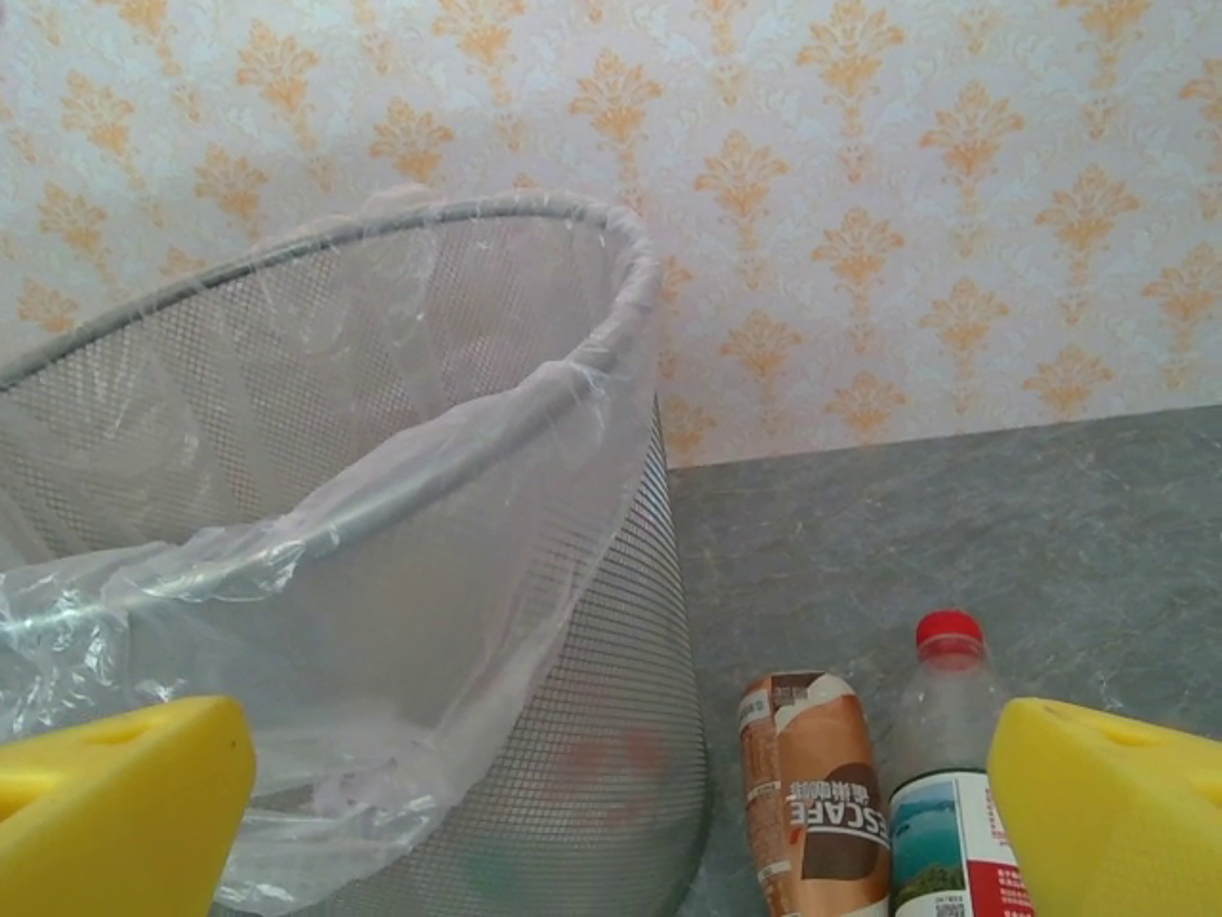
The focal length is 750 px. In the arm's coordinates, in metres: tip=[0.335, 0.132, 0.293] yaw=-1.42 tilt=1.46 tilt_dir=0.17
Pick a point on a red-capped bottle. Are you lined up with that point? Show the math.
Red-capped bottle: pixel (951, 858)
Spot straight below the gripper: below the image
Error right in the image ≈ 0.074 m
Error up in the image ≈ 0.091 m
Image right, in the arm's axes = (cos(yaw), sin(yaw)) = (cos(-1.42), sin(-1.42)) = (0.150, -0.989)
Image up, in the arm's axes = (-sin(yaw), cos(yaw)) = (0.989, 0.150)
Move = error right × image right + error up × image up = 0.074 × (0.150, -0.989) + 0.091 × (0.989, 0.150) = (0.101, -0.060) m
Target = tip + move = (0.335, 0.132) + (0.101, -0.060) = (0.436, 0.072) m
Length of the move = √(0.101² + (-0.060)²) = 0.117 m
Lined up (within 0.02 m)? 0.117 ≥ 0.02, so no
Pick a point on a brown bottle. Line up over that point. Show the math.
Brown bottle: pixel (816, 822)
Spot straight below the gripper: below the image
Error right in the image ≈ 0.029 m
Error up in the image ≈ 0.113 m
Image right, in the arm's axes = (cos(yaw), sin(yaw)) = (cos(-1.42), sin(-1.42)) = (0.150, -0.989)
Image up, in the arm's axes = (-sin(yaw), cos(yaw)) = (0.989, 0.150)
Move = error right × image right + error up × image up = 0.029 × (0.150, -0.989) + 0.113 × (0.989, 0.150) = (0.116, -0.012) m
Target = tip + move = (0.335, 0.132) + (0.116, -0.012) = (0.451, 0.120) m
Length of the move = √(0.116² + (-0.012)²) = 0.117 m
Lined up before moving (within 0.02 m)? 0.117 ≥ 0.02, so no
